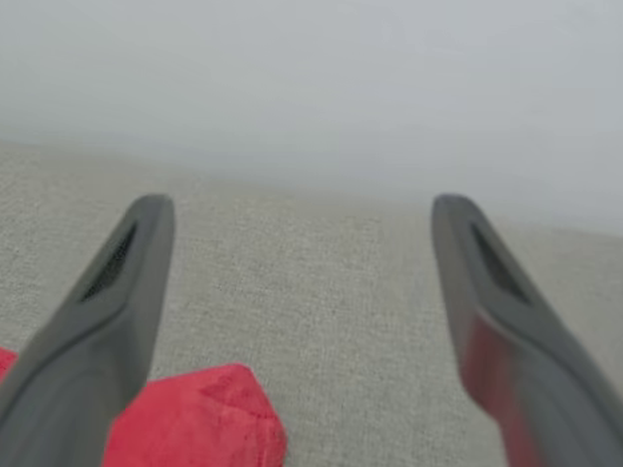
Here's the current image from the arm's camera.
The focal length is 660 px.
From the camera's point of view, which is nearer: point [67, 196] or point [19, 447]?
point [19, 447]
Camera distance of point [394, 406] in centimetres? No need to be exact.
29
Who is nearer to the camera, point [216, 410] or point [86, 127]?
point [216, 410]
What's the spatial distance between point [216, 410] and point [384, 354] in centimetres? No need to be exact.
9
i need the depth for point [536, 35]
(Unit: centimetres) No need to be exact.
51
